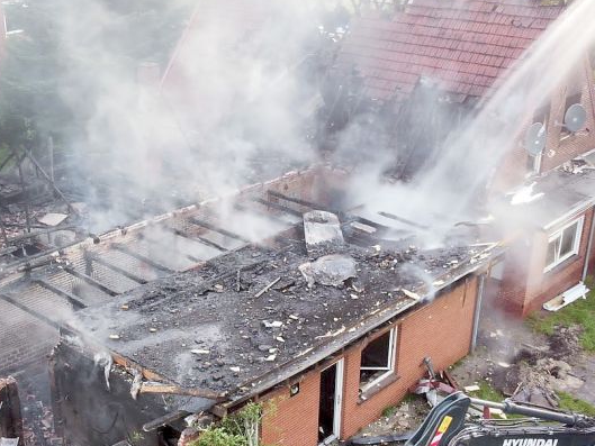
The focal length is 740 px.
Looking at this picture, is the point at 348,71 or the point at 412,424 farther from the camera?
the point at 348,71

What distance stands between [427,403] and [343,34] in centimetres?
1022

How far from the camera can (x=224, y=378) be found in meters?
9.39

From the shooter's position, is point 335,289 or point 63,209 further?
point 63,209

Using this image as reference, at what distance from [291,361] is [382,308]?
2.02m

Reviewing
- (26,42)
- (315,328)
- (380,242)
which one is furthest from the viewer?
(26,42)

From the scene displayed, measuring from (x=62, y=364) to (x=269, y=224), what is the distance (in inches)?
239

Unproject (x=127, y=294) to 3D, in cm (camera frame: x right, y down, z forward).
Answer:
(-271, 115, 1161)

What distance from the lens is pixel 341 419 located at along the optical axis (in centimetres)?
1149

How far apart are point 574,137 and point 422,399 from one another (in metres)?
8.35

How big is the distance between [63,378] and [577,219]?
10889 mm

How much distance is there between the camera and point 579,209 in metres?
15.4

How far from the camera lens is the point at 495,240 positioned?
1364 centimetres

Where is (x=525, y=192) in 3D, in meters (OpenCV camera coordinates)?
(4.69, -0.63, 15.81)

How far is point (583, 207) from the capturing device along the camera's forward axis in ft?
50.8

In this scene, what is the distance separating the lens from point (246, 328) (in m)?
10.6

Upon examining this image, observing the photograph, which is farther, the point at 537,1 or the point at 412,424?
the point at 537,1

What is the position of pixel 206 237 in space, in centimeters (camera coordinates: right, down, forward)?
(-184, 30, 1482)

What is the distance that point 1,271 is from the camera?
12.3 meters

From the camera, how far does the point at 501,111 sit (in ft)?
52.1

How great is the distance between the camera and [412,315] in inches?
473

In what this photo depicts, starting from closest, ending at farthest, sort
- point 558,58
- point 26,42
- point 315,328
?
point 315,328, point 558,58, point 26,42

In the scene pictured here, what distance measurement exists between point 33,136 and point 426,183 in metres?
13.9
